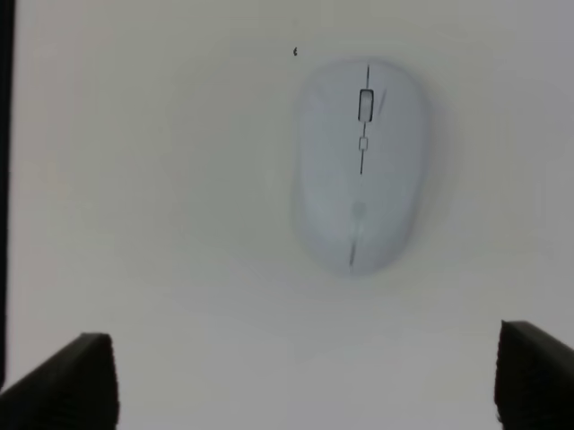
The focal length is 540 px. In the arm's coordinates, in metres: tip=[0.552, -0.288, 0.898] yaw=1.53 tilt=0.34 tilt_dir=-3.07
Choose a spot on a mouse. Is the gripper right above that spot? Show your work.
Mouse: pixel (359, 161)
Spot straight below the gripper: (295, 256)
Gap right in the image ≈ 0.032 m
Gap up in the image ≈ 0.048 m
Image right, in the arm's axes = (cos(yaw), sin(yaw)) = (cos(1.53), sin(1.53)) = (0.041, 0.999)
Image up, in the arm's axes = (-sin(yaw), cos(yaw)) = (-0.999, 0.041)
Move = gap right × image right + gap up × image up = 0.032 × (0.041, 0.999) + 0.048 × (-0.999, 0.041) = (-0.047, 0.034) m
Target = tip + move = (0.552, -0.288) + (-0.047, 0.034) = (0.505, -0.254) m
Distance to move = √((-0.047)² + 0.034²) = 0.058 m
Lined up (within 0.02 m)? 0.058 ≥ 0.02, so no
